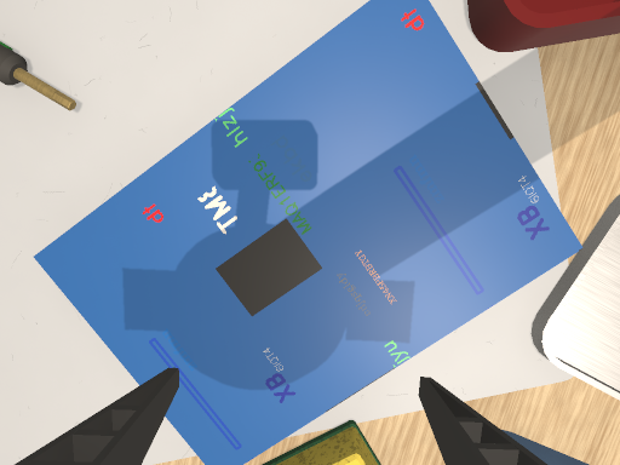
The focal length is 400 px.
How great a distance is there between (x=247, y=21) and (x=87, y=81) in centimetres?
9.6

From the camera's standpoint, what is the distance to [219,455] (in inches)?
8.96

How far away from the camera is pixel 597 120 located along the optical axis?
0.22 meters

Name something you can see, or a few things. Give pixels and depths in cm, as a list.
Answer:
- book (314, 234): 20.6 cm

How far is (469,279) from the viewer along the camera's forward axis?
208 mm

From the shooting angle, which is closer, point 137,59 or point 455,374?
point 137,59

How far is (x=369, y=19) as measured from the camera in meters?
0.19

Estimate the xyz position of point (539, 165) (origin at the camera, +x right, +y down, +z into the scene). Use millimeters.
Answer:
(131, -38, 225)

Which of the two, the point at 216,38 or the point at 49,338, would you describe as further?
the point at 49,338

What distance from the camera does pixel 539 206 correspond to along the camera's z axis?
20.2cm

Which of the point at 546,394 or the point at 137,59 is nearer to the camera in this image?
the point at 137,59

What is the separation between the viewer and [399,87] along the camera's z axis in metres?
0.19

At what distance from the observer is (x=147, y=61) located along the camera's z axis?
22.0 centimetres

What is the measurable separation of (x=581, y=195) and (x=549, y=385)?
11.8cm

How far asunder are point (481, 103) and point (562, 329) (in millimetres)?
145

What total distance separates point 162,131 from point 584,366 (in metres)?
0.29

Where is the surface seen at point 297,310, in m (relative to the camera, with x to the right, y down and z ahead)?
(-0.007, 0.042, 0.213)

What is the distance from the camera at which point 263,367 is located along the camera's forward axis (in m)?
0.22
